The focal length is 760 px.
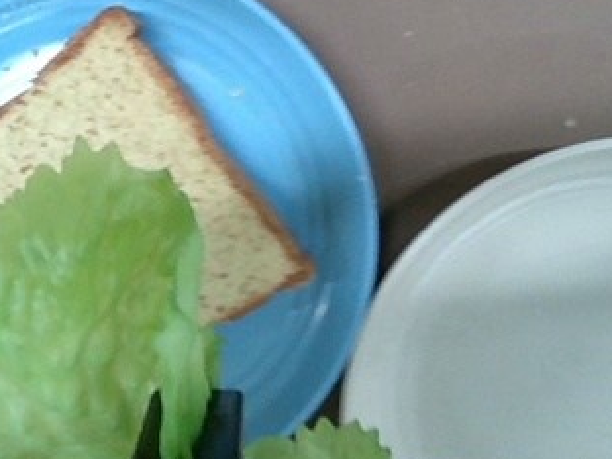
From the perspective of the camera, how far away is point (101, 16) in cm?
24.9

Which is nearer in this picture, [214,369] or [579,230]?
[214,369]

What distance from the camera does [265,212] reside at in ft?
0.887

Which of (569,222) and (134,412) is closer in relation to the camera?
(134,412)

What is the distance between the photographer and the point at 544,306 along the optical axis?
0.289 m

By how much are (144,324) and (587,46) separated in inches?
7.54

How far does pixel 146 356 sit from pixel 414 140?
145 mm

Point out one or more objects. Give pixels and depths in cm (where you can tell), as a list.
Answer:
- bread slice (108,138)
- lettuce leaf (18,344): 17.2 cm

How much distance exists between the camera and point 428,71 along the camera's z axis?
277 millimetres

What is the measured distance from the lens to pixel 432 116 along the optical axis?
0.921ft

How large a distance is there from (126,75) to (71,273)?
0.097m

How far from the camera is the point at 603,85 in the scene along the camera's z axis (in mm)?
279

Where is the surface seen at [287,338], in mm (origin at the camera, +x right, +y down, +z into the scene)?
(-7, 40, 286)

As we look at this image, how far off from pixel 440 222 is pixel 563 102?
68 millimetres

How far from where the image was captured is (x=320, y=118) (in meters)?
0.260

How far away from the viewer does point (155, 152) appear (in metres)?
0.259

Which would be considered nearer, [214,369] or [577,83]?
[214,369]

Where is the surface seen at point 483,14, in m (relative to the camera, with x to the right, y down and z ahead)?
(0.064, -0.078, 0.273)
